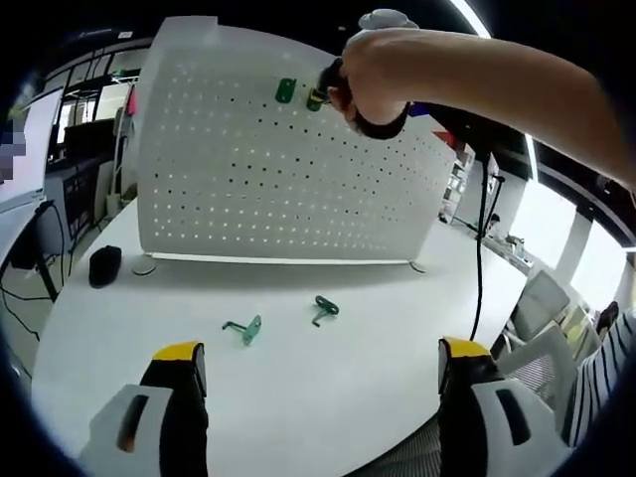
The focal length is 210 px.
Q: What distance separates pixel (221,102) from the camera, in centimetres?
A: 23.5
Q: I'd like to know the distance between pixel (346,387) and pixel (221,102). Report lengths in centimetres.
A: 42.3
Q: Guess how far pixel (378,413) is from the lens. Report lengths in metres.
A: 0.180
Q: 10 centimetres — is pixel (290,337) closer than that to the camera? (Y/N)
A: N.
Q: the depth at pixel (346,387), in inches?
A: 8.3
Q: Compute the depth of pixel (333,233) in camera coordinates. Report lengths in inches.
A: 17.2
